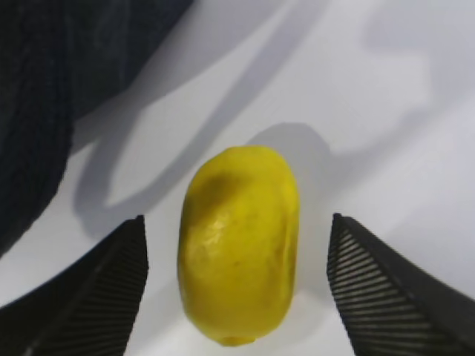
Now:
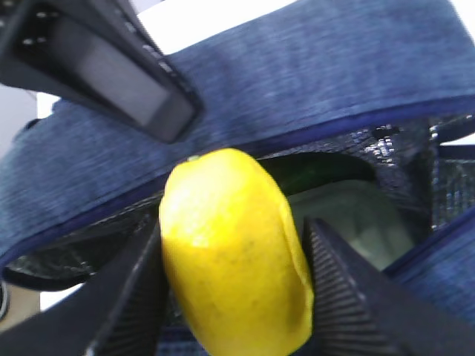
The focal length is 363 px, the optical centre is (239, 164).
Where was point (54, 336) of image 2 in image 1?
on the gripper
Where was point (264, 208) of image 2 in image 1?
moved
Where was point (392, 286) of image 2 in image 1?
on the gripper
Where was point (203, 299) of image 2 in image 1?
moved
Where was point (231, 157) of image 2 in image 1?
moved
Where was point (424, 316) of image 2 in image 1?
on the gripper
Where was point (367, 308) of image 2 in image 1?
on the gripper
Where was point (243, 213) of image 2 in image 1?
moved
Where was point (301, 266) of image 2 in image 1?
moved
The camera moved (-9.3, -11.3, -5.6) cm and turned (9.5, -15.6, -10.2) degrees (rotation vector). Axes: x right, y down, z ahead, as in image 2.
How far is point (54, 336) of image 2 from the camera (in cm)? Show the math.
Same point in image 1: it moves with the camera, so can't triangulate
Estimated depth ≈ 6.1 cm
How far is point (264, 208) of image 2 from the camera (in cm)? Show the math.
Same point in image 1: it moved, so can't triangulate
Estimated depth ≈ 10.1 cm
